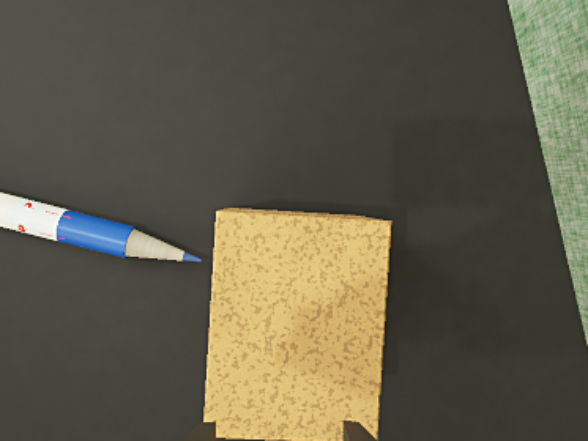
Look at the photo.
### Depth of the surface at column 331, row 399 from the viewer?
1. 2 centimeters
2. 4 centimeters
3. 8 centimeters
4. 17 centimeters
4

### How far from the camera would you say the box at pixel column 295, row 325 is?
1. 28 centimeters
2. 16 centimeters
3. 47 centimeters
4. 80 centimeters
2

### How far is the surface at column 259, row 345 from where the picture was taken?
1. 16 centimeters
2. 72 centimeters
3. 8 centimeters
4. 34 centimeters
1

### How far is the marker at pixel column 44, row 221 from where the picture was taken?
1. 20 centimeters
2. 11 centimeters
1

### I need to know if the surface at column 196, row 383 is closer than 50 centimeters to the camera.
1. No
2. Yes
2

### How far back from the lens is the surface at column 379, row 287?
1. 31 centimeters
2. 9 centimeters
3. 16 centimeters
3

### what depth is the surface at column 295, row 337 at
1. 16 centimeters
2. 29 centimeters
1

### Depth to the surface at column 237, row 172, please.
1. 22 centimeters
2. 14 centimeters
1

